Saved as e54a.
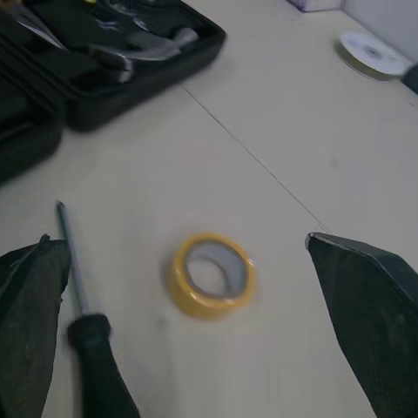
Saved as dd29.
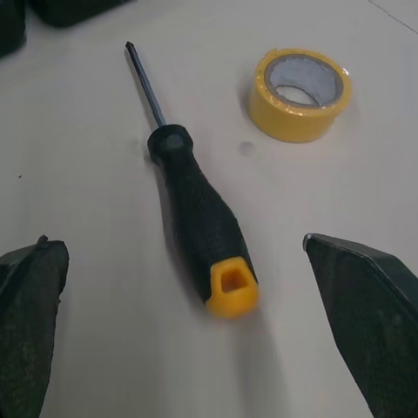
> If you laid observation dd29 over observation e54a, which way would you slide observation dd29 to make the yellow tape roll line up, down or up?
Down
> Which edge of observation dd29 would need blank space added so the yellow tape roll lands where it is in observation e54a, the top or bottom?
Top
